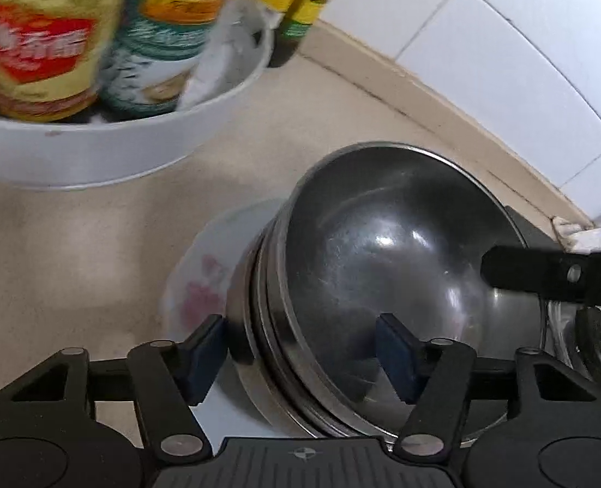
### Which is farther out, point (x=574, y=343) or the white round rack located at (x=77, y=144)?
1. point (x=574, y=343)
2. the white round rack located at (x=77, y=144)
1

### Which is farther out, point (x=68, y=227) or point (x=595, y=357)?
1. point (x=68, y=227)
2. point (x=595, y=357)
2

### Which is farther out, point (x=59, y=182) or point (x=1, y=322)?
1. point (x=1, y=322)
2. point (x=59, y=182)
2

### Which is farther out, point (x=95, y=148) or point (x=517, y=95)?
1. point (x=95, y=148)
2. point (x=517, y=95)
2

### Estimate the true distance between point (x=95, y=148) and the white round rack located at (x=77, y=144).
0.010 metres

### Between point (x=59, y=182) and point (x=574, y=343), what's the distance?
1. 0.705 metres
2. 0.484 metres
2

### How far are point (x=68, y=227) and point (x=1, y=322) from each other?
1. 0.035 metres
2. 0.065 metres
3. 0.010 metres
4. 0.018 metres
2

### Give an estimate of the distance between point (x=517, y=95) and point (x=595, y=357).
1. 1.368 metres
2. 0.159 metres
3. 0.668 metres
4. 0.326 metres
4

